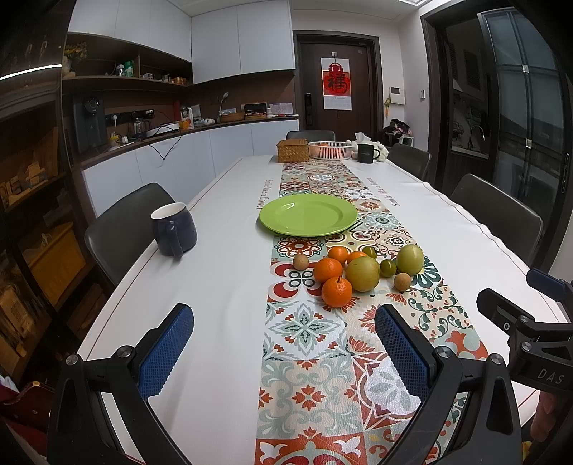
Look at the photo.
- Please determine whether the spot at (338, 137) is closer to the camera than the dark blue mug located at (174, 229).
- no
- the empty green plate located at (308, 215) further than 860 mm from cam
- no
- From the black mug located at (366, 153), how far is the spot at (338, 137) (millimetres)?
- 1603 mm
